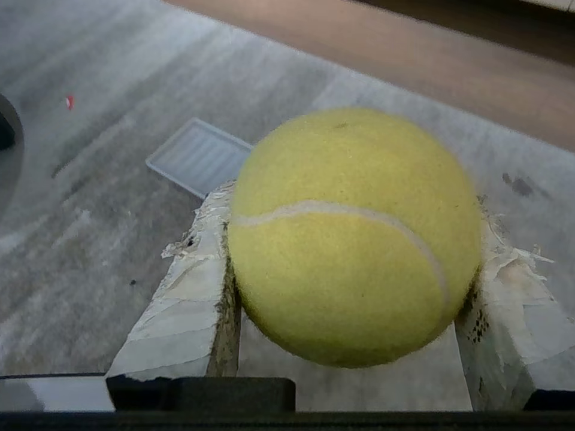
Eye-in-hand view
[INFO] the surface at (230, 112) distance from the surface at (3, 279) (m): 0.65
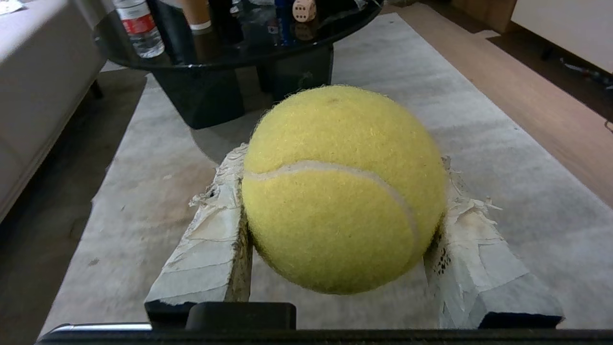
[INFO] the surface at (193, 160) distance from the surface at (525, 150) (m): 1.17
